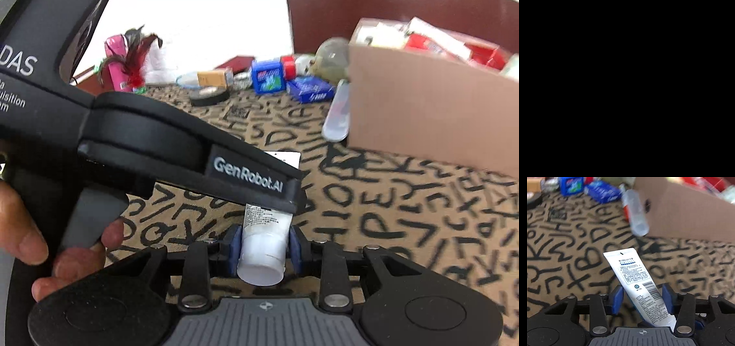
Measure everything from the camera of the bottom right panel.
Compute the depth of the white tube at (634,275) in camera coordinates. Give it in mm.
Somewhere near 149 millimeters.
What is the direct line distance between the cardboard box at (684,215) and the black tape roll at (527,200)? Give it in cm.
It comes to 32.9 centimeters.
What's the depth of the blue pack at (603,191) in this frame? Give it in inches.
Around 11.5 inches.
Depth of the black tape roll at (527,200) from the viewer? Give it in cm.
Estimated at 23.4 centimeters.
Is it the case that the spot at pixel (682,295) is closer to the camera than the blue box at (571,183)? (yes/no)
Yes
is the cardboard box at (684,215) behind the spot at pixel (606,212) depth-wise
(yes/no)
No
